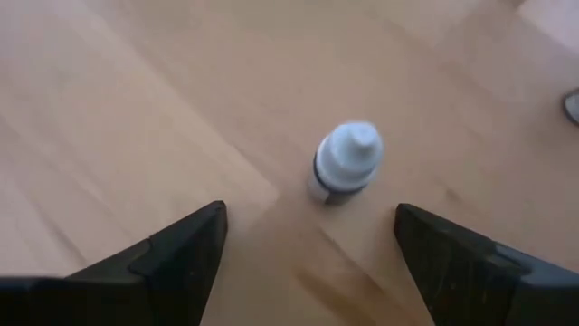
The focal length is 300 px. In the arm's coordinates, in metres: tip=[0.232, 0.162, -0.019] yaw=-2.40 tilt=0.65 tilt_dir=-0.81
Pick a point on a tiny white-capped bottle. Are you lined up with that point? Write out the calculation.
Tiny white-capped bottle: at (345, 162)
Where the gripper would land, going straight down: (316, 214)
Gap right in the image ~ 0.005 m
Gap up in the image ~ 0.010 m
Image right, in the arm's axes = (cos(yaw), sin(yaw)) = (cos(-2.40), sin(-2.40)) = (-0.737, -0.675)
Image up, in the arm's axes = (-sin(yaw), cos(yaw)) = (0.675, -0.737)
Move = gap right * image right + gap up * image up = 0.005 * (-0.737, -0.675) + 0.010 * (0.675, -0.737) = (0.003, -0.011) m
Target = tip + move = (0.232, 0.162) + (0.003, -0.011) = (0.235, 0.151) m
Distance to move = sqrt(0.003**2 + (-0.011)**2) = 0.011 m
Lined up (within 0.02 m)? 0.011 < 0.02, so yes
